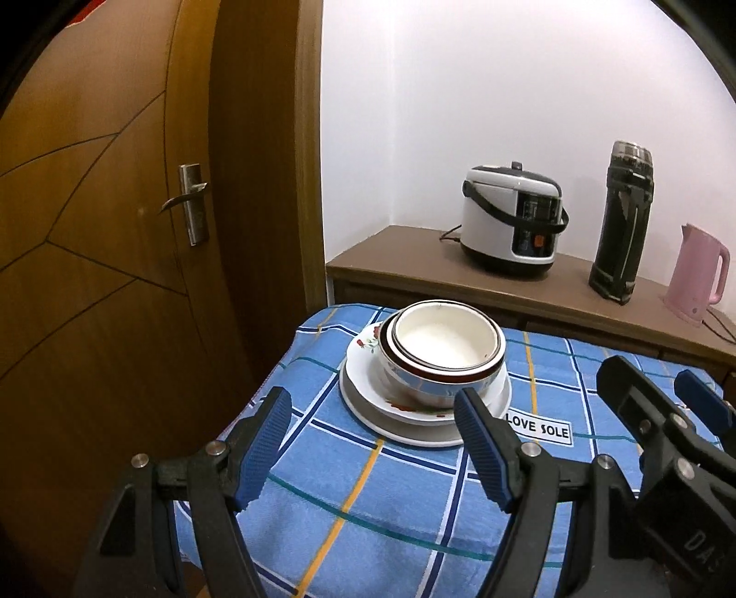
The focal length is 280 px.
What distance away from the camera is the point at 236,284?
21.28 inches

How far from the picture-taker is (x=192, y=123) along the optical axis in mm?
348

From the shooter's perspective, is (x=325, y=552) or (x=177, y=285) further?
(x=177, y=285)

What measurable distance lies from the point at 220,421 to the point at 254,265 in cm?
38.8

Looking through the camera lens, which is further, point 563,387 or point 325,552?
point 563,387

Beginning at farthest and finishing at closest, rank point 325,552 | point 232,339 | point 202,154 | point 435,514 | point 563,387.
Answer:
point 232,339
point 202,154
point 563,387
point 435,514
point 325,552

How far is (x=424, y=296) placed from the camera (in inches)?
19.26

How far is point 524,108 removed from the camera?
53.6 cm

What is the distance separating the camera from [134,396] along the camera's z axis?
0.36 metres

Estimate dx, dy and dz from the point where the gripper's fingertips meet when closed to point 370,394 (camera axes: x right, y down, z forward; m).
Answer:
(0.000, 0.039, 0.130)

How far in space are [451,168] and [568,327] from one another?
0.54m

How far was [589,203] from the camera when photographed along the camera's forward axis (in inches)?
23.03

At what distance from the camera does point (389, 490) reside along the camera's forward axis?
0.675ft

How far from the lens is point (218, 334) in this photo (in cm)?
55.4

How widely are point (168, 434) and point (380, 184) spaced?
78.0 cm

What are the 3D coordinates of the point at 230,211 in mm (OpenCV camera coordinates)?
(-263, -196, 458)

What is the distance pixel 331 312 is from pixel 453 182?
21.25 inches

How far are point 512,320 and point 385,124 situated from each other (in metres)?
0.59

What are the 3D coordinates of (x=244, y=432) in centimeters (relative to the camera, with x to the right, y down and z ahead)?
(-4.1, 3.8, 8.2)

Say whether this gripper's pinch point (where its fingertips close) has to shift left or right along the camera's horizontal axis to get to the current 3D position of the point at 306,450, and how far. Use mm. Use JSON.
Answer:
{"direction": "left", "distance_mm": 60}

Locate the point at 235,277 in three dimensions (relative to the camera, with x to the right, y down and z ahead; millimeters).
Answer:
(-279, -82, 533)

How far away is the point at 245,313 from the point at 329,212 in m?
0.28

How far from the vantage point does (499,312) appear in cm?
45.2

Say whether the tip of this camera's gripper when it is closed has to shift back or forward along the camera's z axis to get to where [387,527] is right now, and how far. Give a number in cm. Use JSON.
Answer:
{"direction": "forward", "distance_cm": 4.3}

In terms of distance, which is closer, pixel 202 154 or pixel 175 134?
pixel 175 134

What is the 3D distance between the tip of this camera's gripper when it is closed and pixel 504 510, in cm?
8.3

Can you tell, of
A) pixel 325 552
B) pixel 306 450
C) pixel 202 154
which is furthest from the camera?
pixel 202 154
